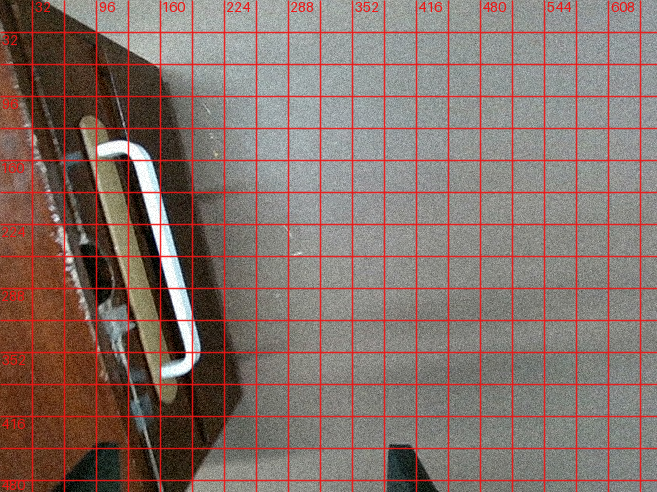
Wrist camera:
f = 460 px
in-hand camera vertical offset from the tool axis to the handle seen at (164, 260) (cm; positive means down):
-6.4
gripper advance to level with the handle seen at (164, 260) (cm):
14.8
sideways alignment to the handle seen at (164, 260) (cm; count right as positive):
-7.0
